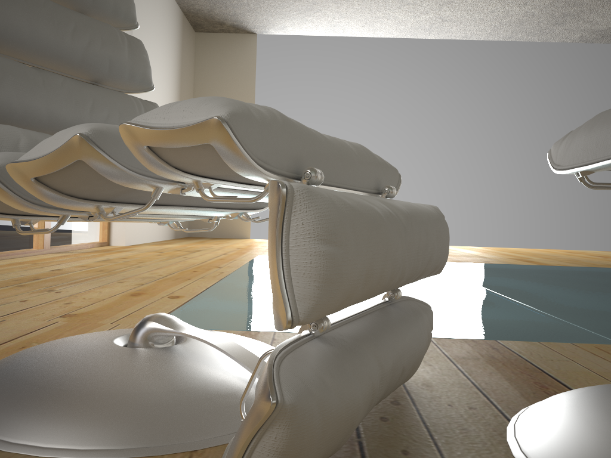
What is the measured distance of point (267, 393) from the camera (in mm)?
434

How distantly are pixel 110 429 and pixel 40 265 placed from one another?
7.30ft

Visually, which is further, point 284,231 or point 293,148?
point 293,148

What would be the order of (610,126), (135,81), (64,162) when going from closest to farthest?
(64,162)
(610,126)
(135,81)

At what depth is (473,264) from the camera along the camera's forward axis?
350 cm

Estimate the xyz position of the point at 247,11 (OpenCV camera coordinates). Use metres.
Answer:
(-0.61, -2.15, 5.62)

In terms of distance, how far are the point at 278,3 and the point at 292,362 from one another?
5.41 meters

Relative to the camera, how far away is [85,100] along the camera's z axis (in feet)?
3.15

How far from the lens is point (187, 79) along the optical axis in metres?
6.02

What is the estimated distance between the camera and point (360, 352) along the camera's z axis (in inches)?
23.7

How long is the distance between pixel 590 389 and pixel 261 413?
54 centimetres

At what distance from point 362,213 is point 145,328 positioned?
18.4 inches

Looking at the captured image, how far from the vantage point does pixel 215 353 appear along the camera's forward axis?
2.64 ft

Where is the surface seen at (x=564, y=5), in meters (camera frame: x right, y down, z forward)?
(2.55, -2.04, 5.21)

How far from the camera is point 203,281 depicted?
2.15 m

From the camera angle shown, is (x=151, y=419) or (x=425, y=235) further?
(x=425, y=235)

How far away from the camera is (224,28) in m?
6.18

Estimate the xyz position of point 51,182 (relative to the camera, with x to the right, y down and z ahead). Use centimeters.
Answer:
(-28, -3, 59)

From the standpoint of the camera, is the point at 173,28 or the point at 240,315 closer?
the point at 240,315

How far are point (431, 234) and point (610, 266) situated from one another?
144 inches

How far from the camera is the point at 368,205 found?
531mm

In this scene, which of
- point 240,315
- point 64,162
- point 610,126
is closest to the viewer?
point 64,162

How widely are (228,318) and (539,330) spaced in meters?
0.81
